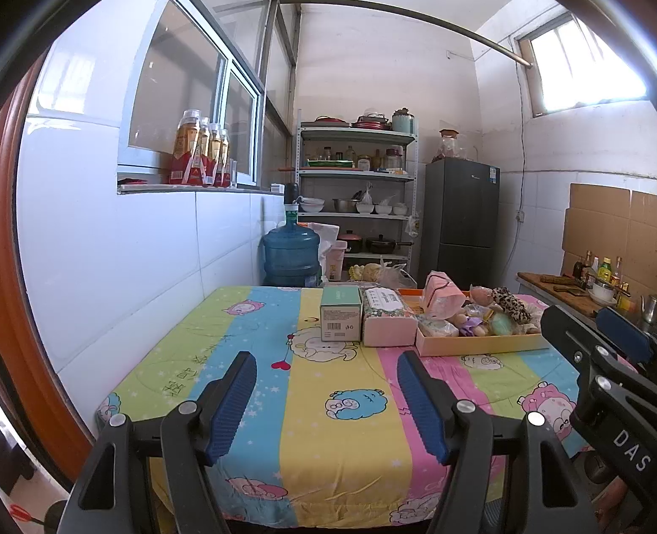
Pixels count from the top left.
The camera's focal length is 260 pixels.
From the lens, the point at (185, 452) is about 52 millimetres away.
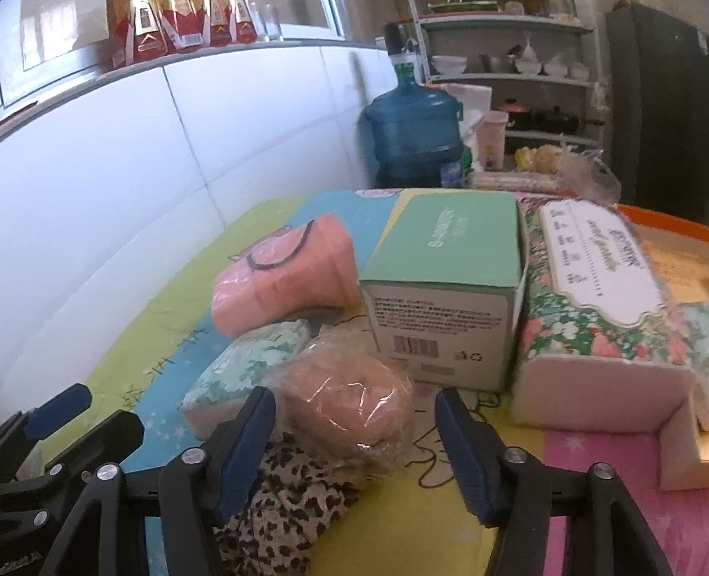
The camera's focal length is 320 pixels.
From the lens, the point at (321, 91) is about 616 millimetres away.
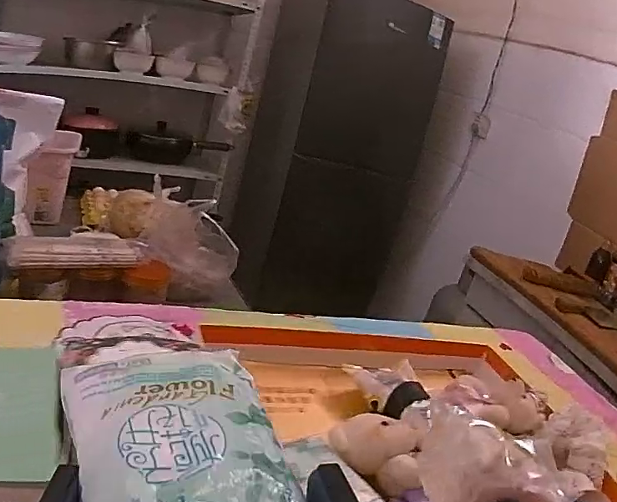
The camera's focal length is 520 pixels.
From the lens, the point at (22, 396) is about 188 millimetres away.
